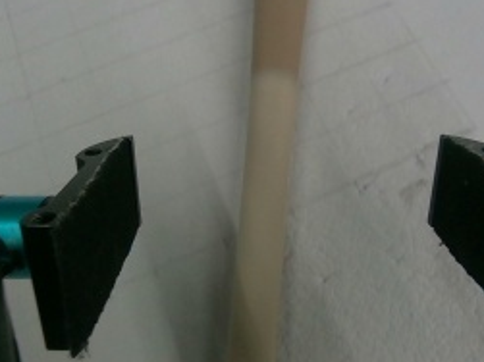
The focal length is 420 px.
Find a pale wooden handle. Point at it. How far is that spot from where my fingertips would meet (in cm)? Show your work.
Where the fingertips would meet: pixel (273, 170), depth ≈ 11.2 cm
Pale wooden handle: pixel (284, 2), depth ≈ 16.4 cm
Forward = object depth - fingertip depth = 16.4 - 11.2 = 5.2 cm
Right of the fingertips ≈ 0.8 cm
Down from the fingertips ≈ -6.3 cm
Total distance = √(forward² + right² + down²) = √(5.2² + 0.8² + (-6.3)²) = 8.2 cm
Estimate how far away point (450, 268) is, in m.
0.13
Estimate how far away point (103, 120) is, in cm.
15.2
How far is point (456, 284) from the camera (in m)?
0.13
